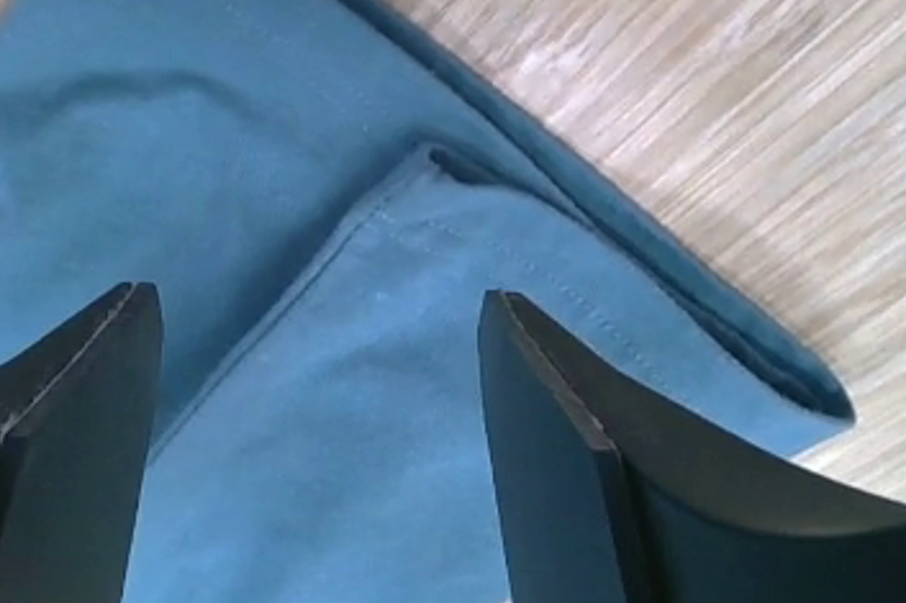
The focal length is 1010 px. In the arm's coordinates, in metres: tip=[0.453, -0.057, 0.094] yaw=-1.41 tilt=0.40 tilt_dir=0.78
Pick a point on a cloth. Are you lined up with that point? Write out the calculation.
Cloth: pixel (201, 116)
Where the gripper would land: (399, 104)
Gap right in the picture ≈ -0.045 m
Gap up in the picture ≈ -0.011 m
Picture right, in the arm's axes = (cos(yaw), sin(yaw)) = (cos(-1.41), sin(-1.41)) = (0.160, -0.987)
Picture up, in the arm's axes = (-sin(yaw), cos(yaw)) = (0.987, 0.160)
Move = gap right × picture right + gap up × picture up = -0.045 × (0.160, -0.987) + (-0.011) × (0.987, 0.160) = (-0.018, 0.043) m
Goal = tip + move = (0.453, -0.057) + (-0.018, 0.043) = (0.435, -0.014) m
Distance to move = √((-0.018)² + 0.043²) = 0.047 m
Lined up (within 0.02 m)? 0.047 ≥ 0.02, so no
